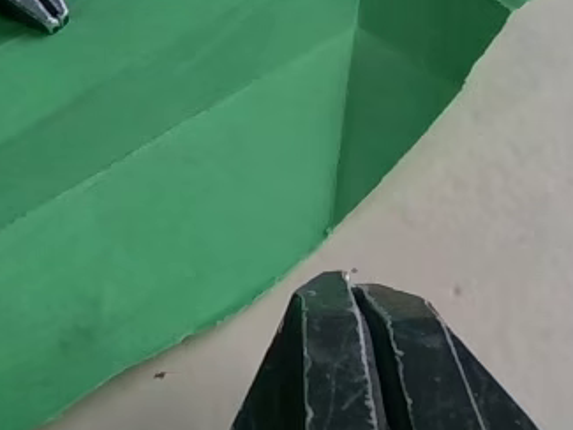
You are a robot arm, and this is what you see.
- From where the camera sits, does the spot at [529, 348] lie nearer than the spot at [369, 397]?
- nope
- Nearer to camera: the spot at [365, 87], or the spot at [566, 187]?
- the spot at [566, 187]
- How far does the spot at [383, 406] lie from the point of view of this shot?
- roughly 6.7 centimeters
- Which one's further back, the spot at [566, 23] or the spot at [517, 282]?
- the spot at [566, 23]
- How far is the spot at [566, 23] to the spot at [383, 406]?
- roughly 13.0 centimeters
